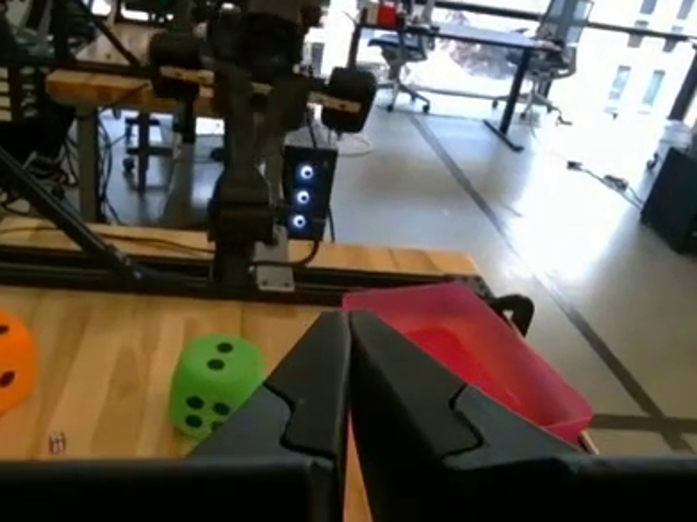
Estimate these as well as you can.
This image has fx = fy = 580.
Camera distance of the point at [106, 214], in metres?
1.865
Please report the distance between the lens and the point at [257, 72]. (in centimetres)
46.2
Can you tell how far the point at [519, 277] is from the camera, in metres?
2.803
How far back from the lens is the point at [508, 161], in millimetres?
4291
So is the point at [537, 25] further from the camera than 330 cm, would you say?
yes
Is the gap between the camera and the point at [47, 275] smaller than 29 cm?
no
